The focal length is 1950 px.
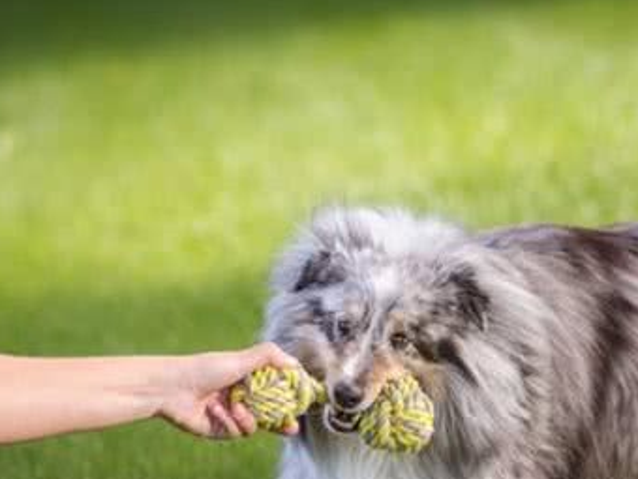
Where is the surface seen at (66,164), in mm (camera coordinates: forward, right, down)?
(12769, -1653, -491)

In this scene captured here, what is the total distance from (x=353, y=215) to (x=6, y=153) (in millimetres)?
9312

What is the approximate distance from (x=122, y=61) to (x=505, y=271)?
12.0 metres

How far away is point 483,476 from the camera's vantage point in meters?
4.37

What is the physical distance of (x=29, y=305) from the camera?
9.47 metres

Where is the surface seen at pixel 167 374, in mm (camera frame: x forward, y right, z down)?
(3933, -305, 272)

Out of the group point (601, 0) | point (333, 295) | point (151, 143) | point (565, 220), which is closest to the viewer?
point (333, 295)

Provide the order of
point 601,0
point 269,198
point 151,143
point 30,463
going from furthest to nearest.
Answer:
point 601,0
point 151,143
point 269,198
point 30,463

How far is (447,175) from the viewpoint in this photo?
10.9 m

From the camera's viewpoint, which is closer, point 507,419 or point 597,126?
point 507,419

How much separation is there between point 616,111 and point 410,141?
1277 mm

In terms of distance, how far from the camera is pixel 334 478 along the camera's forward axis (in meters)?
4.42

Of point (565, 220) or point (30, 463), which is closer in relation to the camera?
point (30, 463)

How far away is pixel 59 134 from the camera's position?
45.0 feet

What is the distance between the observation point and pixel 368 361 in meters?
4.13

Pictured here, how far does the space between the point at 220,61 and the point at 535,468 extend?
11439 mm

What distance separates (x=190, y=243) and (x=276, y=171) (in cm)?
155

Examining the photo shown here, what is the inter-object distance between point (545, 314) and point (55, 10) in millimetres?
15276

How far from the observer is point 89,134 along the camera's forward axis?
1357 cm

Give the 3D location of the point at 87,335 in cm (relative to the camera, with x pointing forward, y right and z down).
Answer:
(869, -103, 43)

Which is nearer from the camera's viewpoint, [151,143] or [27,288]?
[27,288]

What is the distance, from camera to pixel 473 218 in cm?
937

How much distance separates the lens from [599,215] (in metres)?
9.14
